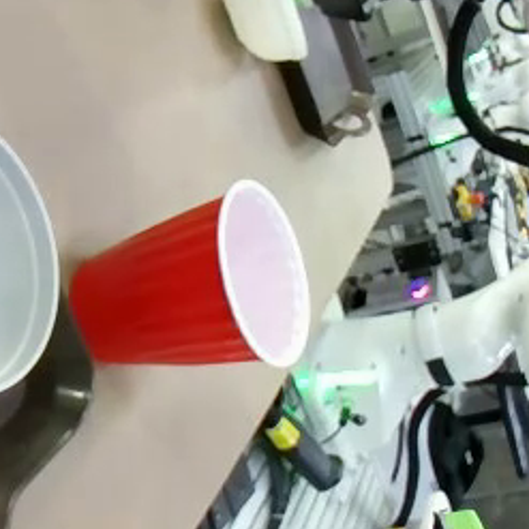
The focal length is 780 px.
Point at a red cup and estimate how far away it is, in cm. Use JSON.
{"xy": [208, 285], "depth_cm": 35.7}
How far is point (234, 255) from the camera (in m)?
0.420
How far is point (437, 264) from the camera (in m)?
2.428
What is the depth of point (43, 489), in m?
0.362
